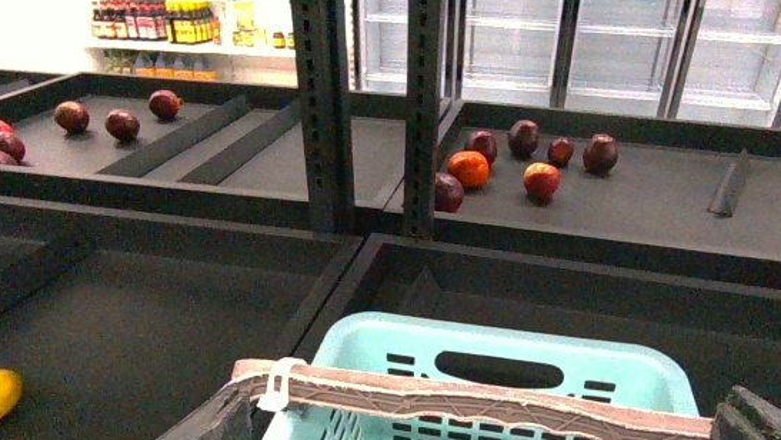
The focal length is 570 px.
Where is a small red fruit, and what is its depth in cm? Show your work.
Location: (541, 183)
Opposite edges: (542, 163), (542, 200)
Span in pixels = 200 − 163 = 37 px
True span ≈ 7.8 cm
Depth = focal length × true span / span in pixels = 570 × 7.8 / 37 = 120.2 cm
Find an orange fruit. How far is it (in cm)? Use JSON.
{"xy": [470, 169], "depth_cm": 120.6}
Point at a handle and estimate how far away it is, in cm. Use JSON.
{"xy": [571, 420], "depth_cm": 23.7}
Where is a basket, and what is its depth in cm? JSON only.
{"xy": [600, 359], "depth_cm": 46.0}
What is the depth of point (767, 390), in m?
0.69
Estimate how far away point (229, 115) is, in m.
1.59
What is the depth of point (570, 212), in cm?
113.9
